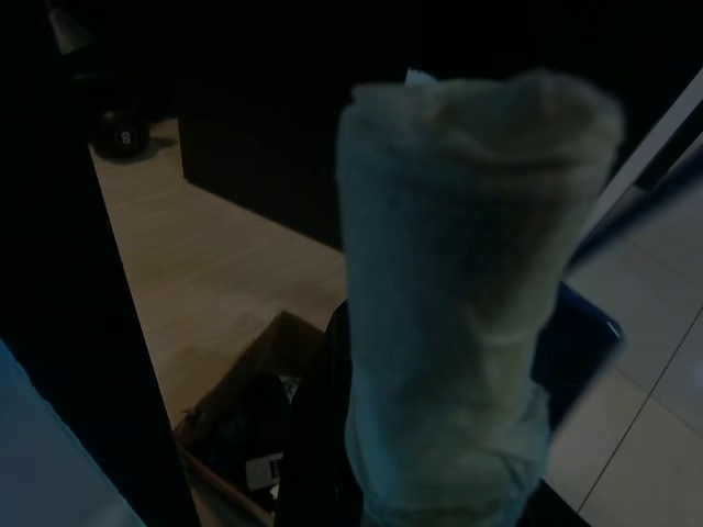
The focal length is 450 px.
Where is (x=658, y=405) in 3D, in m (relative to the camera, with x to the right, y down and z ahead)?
(0.697, 0.325, 1.016)

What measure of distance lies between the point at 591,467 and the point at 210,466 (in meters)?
0.740

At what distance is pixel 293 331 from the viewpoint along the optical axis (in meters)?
0.814

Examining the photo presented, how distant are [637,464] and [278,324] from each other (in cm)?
79.2

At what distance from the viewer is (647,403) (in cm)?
101.5

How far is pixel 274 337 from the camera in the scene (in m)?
0.825

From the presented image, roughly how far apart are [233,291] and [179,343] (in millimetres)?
167

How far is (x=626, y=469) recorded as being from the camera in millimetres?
910

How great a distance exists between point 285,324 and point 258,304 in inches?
7.92

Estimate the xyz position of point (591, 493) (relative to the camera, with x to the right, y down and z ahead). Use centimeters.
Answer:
(46.6, 44.9, 86.9)

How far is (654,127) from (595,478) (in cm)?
67.0

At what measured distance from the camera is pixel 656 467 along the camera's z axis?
92.3 cm

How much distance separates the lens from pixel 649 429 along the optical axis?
3.194ft

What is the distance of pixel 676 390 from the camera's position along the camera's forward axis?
1.051 metres

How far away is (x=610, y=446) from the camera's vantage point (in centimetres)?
93.3

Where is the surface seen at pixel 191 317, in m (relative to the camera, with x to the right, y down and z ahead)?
(-0.338, 0.114, 0.939)

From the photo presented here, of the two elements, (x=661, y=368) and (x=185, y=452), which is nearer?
(x=185, y=452)

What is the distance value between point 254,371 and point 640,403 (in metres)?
0.865

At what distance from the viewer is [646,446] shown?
3.110ft
